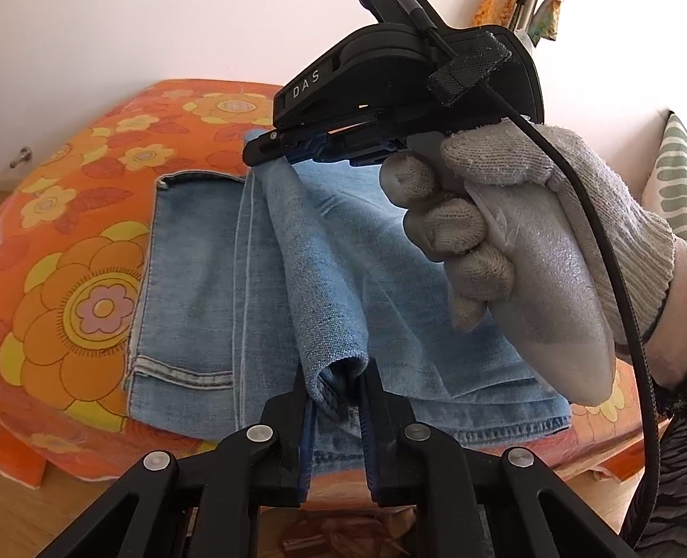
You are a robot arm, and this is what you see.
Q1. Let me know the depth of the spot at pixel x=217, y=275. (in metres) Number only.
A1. 0.197

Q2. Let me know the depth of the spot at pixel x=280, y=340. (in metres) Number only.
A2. 0.159

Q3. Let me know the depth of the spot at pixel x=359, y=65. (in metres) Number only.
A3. 0.111

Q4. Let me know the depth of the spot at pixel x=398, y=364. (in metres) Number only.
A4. 0.155

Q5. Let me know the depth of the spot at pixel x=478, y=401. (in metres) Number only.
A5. 0.157

